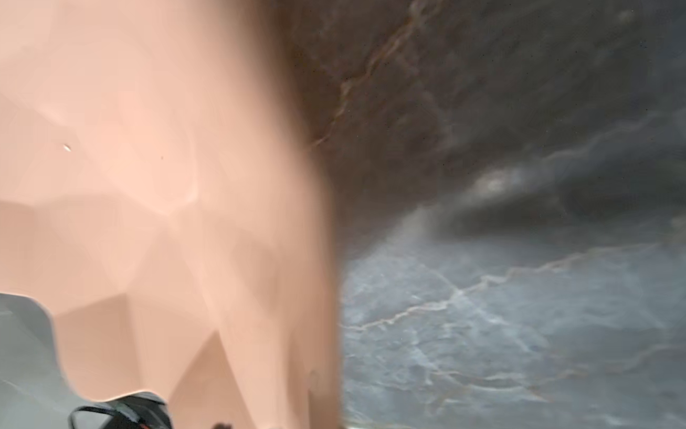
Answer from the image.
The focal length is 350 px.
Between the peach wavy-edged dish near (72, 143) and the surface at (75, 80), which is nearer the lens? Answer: the surface at (75, 80)
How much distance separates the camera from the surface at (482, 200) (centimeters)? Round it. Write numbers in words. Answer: ten centimetres
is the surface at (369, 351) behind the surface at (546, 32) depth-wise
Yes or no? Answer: yes
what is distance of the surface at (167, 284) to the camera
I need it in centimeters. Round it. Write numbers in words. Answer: sixteen centimetres
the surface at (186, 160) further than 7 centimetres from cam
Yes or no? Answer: yes
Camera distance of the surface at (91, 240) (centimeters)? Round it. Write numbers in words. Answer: sixteen centimetres
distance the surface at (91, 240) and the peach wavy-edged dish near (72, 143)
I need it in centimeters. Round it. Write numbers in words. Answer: five centimetres
